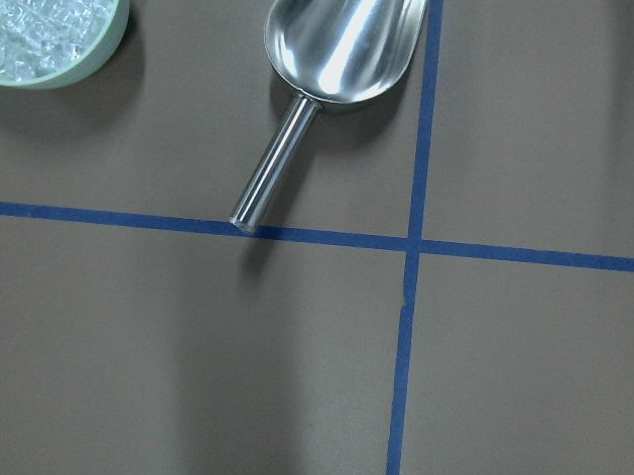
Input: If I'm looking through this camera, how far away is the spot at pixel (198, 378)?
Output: Somewhere near 34.4 cm.
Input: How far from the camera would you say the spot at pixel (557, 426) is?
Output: That's 33.3 cm.
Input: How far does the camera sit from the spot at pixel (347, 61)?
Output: About 31.5 cm from the camera.
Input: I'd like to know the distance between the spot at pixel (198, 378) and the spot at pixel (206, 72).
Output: About 22.6 cm apart.
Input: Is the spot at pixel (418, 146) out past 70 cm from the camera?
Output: no
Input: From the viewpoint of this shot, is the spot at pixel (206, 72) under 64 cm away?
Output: yes
